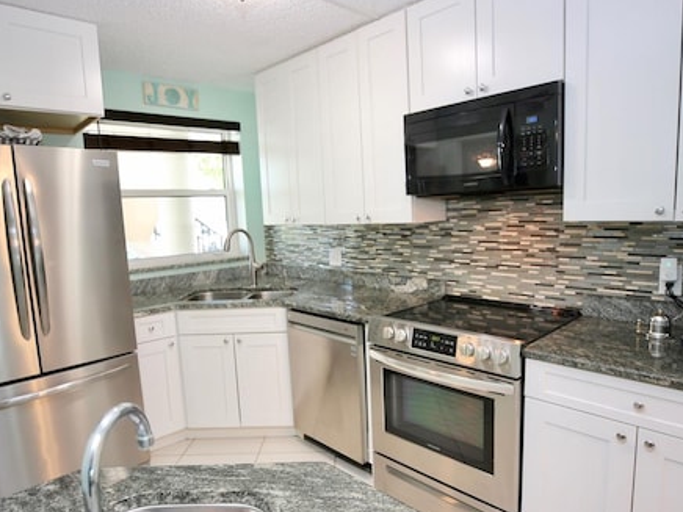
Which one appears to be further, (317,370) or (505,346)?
(317,370)

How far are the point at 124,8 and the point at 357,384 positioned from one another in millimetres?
2175

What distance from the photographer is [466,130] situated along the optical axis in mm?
2155

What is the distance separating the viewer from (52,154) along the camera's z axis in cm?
218

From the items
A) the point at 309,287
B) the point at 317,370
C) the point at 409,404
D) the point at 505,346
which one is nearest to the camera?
the point at 505,346

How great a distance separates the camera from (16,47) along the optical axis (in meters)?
2.26

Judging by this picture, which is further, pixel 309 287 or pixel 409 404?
pixel 309 287

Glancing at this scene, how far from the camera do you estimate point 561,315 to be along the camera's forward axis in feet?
7.07

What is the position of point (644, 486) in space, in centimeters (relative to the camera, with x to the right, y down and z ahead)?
(99, 75, 146)

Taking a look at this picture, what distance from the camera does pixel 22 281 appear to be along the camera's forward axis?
2.07 meters

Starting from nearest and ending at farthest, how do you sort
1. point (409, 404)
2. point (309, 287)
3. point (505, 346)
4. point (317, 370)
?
1. point (505, 346)
2. point (409, 404)
3. point (317, 370)
4. point (309, 287)

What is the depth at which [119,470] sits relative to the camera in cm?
114

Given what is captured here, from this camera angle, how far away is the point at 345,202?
2.86 m

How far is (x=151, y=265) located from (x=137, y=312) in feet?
2.43

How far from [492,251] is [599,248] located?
1.75 feet

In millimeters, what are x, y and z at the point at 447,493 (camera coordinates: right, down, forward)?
(475, 1069, 2025)

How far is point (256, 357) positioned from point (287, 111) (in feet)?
5.35

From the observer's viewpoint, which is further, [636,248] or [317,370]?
[317,370]

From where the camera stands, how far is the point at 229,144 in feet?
12.5

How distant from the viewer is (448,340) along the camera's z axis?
76.9 inches

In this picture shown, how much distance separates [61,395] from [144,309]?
0.68 metres

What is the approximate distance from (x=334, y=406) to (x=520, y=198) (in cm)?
150

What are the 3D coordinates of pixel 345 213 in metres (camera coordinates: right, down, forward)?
(0.03, -0.25, 2.87)
